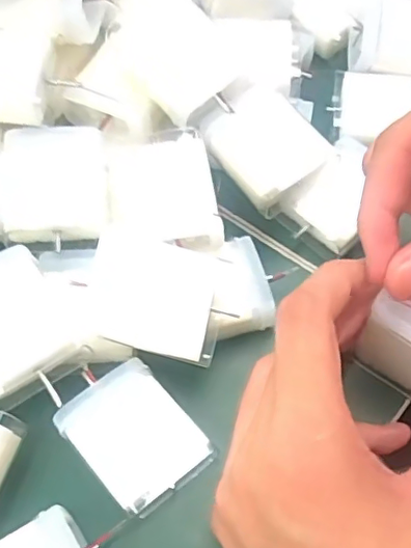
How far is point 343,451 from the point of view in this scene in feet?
0.542

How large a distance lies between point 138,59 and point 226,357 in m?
0.137

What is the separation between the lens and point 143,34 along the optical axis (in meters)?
0.290

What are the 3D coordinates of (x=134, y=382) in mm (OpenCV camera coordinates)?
(-28, 43, 239)

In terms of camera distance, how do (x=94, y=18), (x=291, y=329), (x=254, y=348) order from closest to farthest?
(x=291, y=329)
(x=254, y=348)
(x=94, y=18)

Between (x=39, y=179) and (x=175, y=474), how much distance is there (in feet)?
0.450

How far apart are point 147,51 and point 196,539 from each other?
20.8 cm

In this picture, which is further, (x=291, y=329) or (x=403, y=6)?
(x=403, y=6)

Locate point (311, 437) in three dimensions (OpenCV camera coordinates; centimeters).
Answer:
(3.0, 4.7, 16.7)

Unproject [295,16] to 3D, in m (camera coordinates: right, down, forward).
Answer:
(0.049, -0.134, 0.340)

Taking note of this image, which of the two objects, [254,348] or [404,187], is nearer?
[404,187]

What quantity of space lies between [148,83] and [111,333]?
11.7 cm

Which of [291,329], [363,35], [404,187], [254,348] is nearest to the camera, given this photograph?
[291,329]

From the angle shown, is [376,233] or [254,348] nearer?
[376,233]

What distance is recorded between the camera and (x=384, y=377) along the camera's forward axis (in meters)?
0.249

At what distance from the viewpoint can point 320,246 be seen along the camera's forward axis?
28.7cm

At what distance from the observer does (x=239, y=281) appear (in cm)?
25.7

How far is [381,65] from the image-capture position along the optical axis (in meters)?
0.319

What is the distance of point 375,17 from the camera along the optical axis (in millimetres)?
325

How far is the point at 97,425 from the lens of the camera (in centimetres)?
23.2

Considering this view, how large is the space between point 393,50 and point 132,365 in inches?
8.24

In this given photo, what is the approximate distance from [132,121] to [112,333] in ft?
0.337

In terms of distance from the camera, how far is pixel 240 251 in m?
0.267
